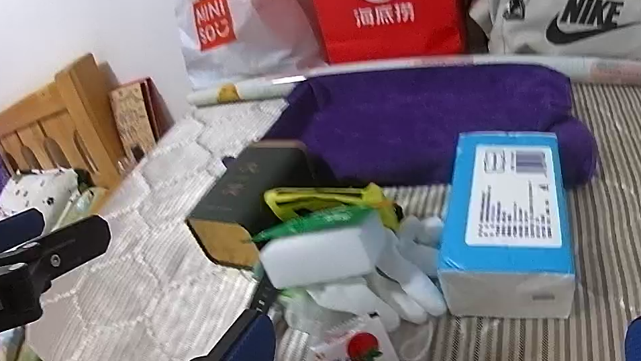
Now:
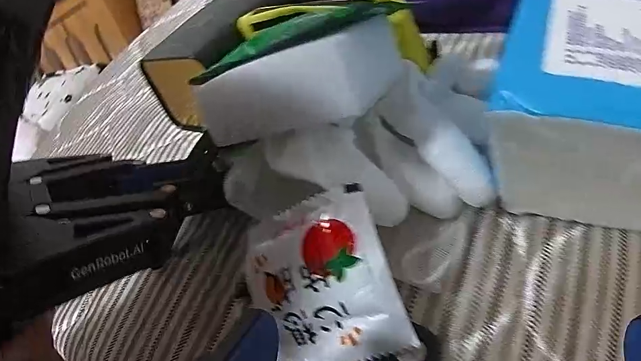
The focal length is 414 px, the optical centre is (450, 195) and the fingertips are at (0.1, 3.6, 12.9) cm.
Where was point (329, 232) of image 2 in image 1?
[363, 339]
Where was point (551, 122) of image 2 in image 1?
[470, 274]
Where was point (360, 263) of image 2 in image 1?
[382, 354]
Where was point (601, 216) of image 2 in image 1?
[508, 313]
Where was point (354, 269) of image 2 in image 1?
[379, 358]
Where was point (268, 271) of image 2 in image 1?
out of view
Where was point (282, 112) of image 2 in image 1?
[324, 272]
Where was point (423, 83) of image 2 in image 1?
[399, 244]
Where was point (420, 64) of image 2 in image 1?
[394, 229]
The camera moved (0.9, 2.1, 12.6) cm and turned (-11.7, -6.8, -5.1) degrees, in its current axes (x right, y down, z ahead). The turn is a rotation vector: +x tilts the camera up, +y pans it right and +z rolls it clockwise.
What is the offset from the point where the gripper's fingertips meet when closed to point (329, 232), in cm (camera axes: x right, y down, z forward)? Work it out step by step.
Match in image 1: (363, 339)
Lens distortion: too large to triangulate
Depth by eye ~ 13.7 cm
Right of the camera ~ -4.2 cm
Down from the camera ~ 1.3 cm
Offset = (right, down, depth) - fingertips = (-4.2, 1.3, 13.7) - (0.1, 3.6, 12.9) = (-4.3, -2.3, 0.8) cm
Is that point where the fingertips would close? no
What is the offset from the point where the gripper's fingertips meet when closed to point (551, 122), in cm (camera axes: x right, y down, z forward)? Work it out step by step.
Match in image 1: (470, 274)
Lens distortion: small
Without the rotation = (470, 274) rotated by (11.7, 6.8, 5.1) degrees = (516, 193)
Shift in y = 193 - 122 = 71 px
Pixels from centre = 193 - 195 = -2 px
Depth = (focal length * move down - pixels from centre * move ahead) / shift = (414 * 2.1 - (-2) * 12.6) / 71 = (869.4 - (-25.2)) / 71 = 894.6 / 71 = 12.6 cm
Right of the camera = (x - centre x) * depth / focal length = (551 - 450) * 12.6 / 414 = 3.1 cm
Down from the camera = (y - centre y) * depth / focal length = (122 - 195) * 12.6 / 414 = -2.2 cm
Offset = (right, down, depth) - fingertips = (3.1, -2.2, 12.6) - (0.1, 3.6, 12.9) = (3.0, -5.8, -0.3) cm
Is that point where the fingertips would close? no
